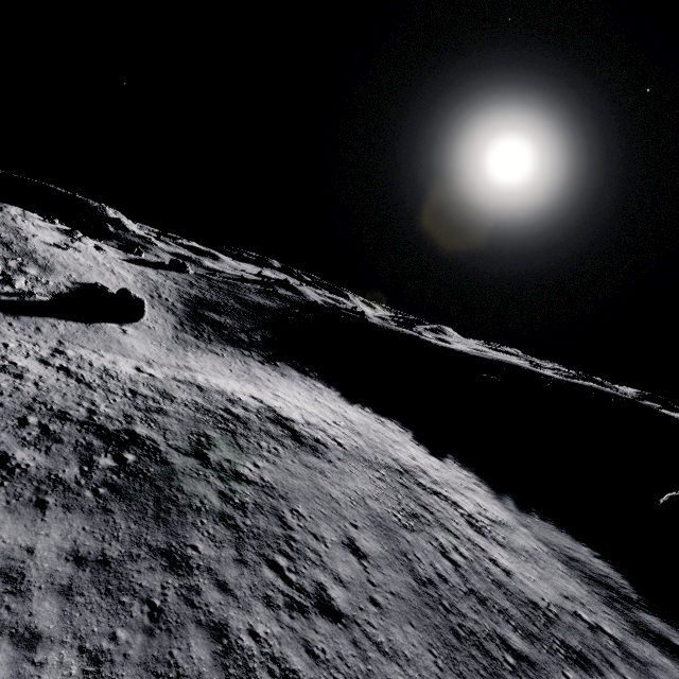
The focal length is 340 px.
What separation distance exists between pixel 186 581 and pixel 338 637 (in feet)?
16.2

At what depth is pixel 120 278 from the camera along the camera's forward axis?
39062 mm

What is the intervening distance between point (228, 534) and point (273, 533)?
1.72 m

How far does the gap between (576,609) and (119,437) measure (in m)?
22.5

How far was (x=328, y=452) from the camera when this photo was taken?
2075cm

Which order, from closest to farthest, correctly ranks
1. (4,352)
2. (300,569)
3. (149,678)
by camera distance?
(149,678) → (300,569) → (4,352)

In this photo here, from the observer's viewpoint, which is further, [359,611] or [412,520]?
[412,520]

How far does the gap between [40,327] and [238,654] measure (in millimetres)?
25302

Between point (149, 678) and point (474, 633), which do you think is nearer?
point (149, 678)

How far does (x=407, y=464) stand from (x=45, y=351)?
24.6 metres

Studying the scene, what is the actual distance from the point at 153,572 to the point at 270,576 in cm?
362

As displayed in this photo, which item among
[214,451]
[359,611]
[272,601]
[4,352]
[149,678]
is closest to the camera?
[149,678]

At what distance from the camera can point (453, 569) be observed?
15.0 meters

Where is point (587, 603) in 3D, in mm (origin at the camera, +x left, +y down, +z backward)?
(-12006, 12777, -16453)

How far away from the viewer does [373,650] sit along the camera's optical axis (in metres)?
10.3

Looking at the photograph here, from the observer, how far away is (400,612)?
11.9 meters

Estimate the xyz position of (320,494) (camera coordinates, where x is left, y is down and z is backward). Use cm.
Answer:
(90, 754, -1647)

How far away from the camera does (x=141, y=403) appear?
1911 cm

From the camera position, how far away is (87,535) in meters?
10.7

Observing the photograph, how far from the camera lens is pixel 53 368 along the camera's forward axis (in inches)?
769

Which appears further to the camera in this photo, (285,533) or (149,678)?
(285,533)

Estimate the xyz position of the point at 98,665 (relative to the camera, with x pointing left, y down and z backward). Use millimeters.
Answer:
(5568, 7526, -7832)

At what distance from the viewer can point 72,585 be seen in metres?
9.21
